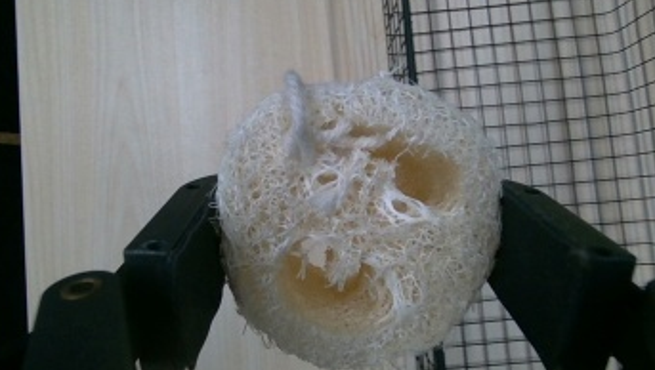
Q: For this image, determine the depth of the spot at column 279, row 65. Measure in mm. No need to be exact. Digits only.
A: 264
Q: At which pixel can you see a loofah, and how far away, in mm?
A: column 356, row 224, 72 mm
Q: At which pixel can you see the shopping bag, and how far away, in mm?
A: can't see any shopping bag
